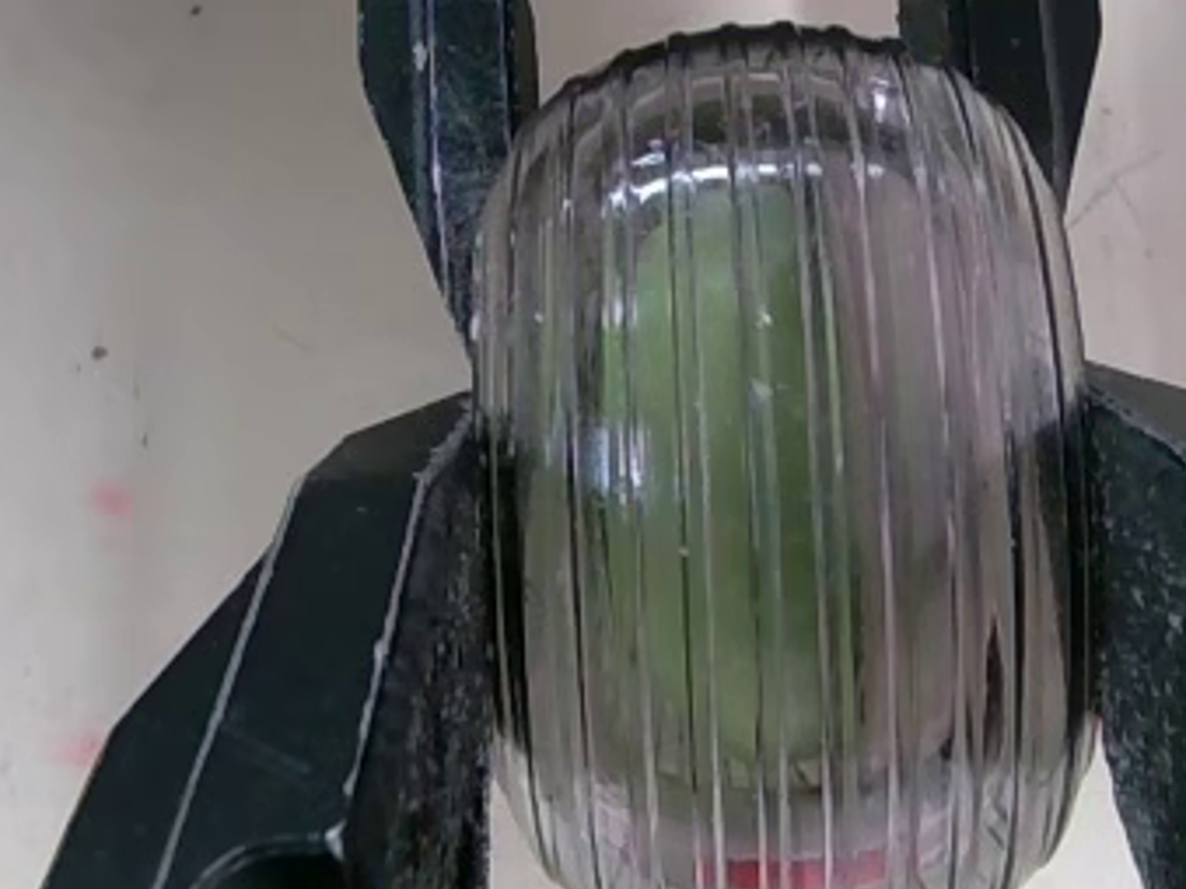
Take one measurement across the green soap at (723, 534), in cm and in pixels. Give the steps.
Actual size ~ 3.7 cm
Edge pixels: (698, 194), (740, 763)
Size in pixels = sqrt((740 - 698)**2 + (763 - 194)**2) = 571 px
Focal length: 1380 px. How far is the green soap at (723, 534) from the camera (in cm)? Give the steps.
Depth = focal length * actual size / size in pixels = 1380 * 3.7 / 571 = 8.9 cm
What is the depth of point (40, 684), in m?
0.195
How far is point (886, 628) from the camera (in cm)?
8.6
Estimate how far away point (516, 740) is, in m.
0.093
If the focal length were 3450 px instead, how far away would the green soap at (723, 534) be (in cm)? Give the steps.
Depth = focal length * actual size / size in pixels = 3450 * 3.7 / 571 = 22.4 cm
